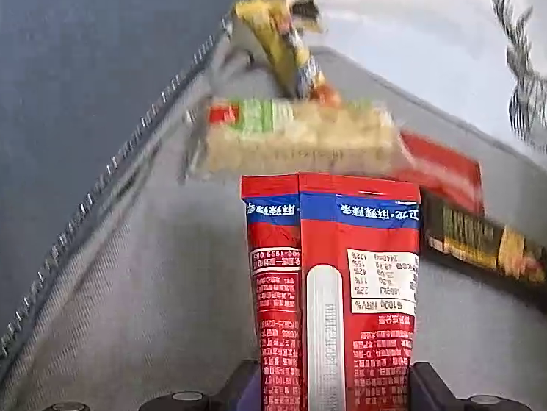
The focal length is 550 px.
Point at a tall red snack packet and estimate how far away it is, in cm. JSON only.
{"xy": [360, 227], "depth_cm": 17.9}
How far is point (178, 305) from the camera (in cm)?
24.2
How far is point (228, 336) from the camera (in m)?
0.244
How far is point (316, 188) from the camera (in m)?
0.182
